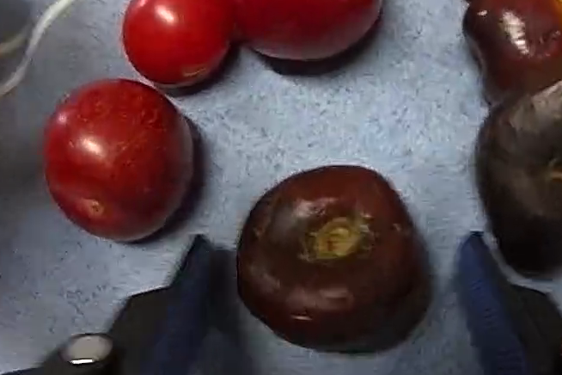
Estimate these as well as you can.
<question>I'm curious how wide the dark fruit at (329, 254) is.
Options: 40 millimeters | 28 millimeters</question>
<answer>40 millimeters</answer>
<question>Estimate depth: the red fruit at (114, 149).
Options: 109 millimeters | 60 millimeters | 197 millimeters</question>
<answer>109 millimeters</answer>
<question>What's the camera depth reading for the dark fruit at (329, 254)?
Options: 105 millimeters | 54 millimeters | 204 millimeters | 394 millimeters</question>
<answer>105 millimeters</answer>
